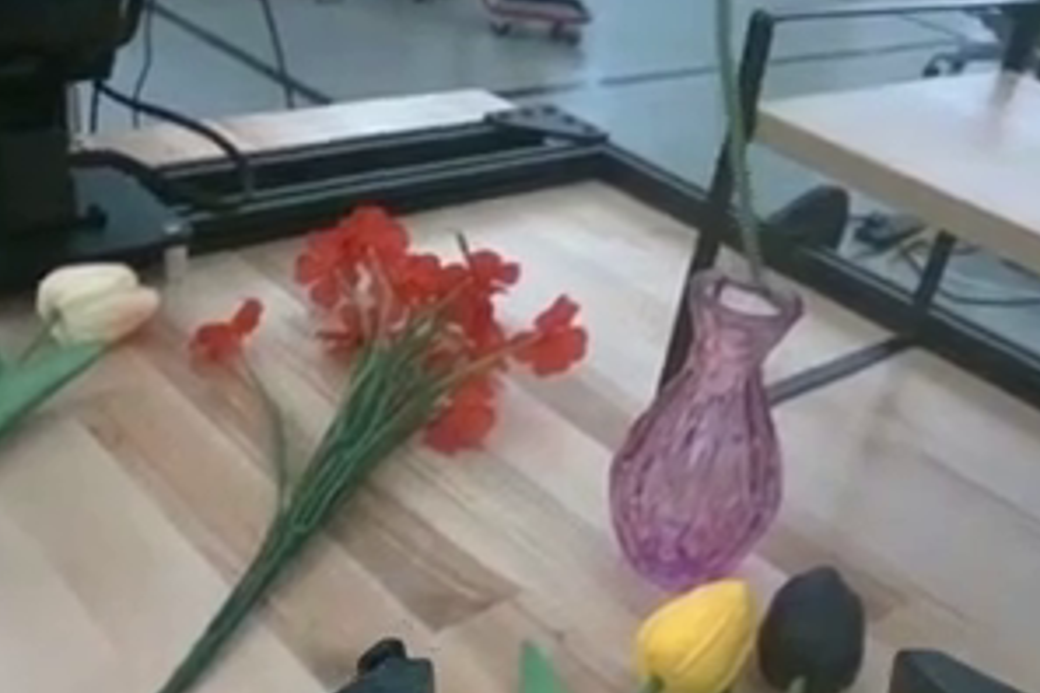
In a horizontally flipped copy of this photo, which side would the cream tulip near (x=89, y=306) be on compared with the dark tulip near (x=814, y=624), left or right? right
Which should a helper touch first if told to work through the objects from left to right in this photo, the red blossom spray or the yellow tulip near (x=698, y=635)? the red blossom spray
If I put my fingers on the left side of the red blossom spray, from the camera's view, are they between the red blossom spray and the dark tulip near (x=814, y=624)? no
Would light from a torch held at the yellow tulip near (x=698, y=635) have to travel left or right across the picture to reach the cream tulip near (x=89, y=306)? left
